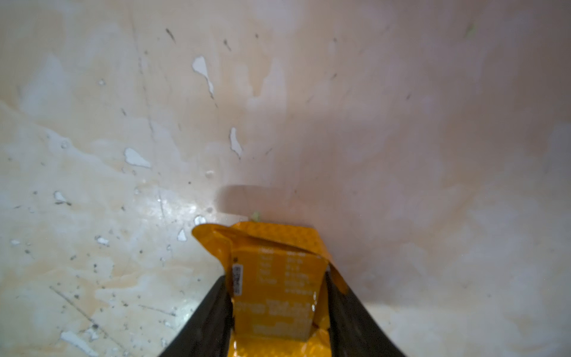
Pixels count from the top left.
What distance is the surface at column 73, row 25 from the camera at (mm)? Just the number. 71
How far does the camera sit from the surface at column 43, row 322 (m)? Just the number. 0.106
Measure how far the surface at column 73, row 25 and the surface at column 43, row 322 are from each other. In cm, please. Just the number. 13.8
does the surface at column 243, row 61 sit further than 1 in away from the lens yep
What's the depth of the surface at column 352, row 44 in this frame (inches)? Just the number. 2.9
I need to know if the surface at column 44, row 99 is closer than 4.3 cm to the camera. nope
